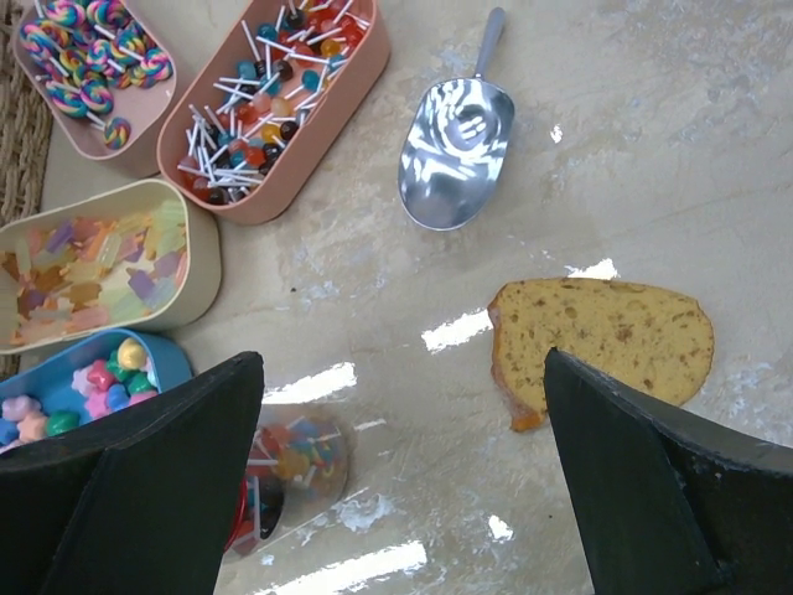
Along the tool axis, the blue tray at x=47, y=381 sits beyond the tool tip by 10 centimetres.
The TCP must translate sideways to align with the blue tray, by 27 centimetres to the left.
